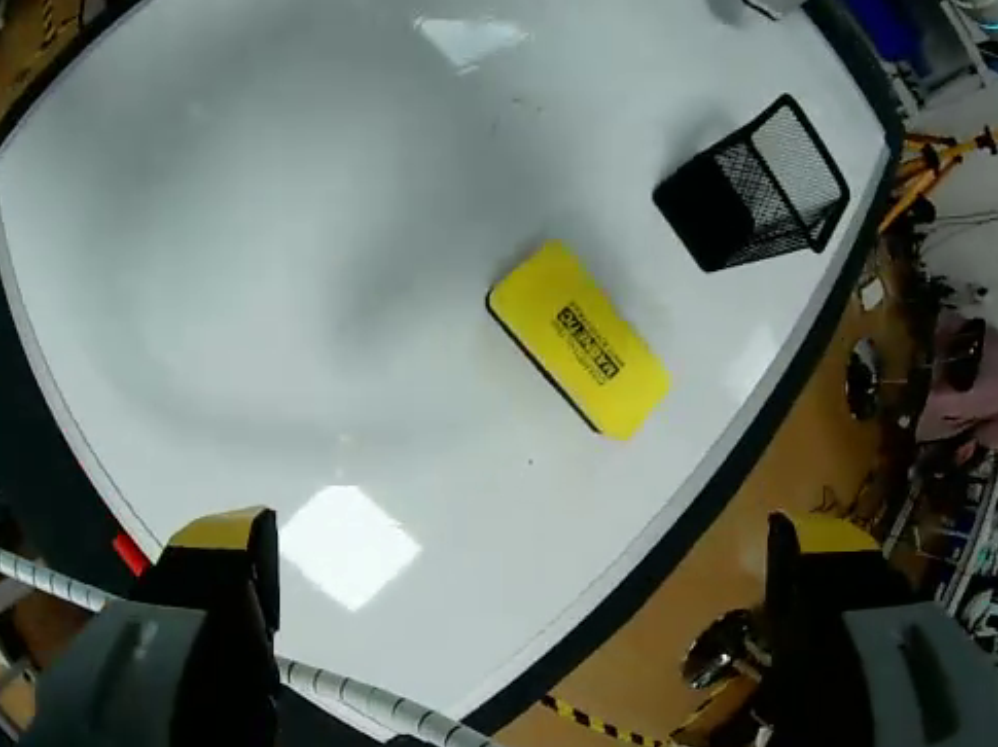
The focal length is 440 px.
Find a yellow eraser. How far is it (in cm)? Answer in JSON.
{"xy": [556, 311], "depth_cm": 22.2}
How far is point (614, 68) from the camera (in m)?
0.278
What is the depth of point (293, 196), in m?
0.212
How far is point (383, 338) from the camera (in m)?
0.222
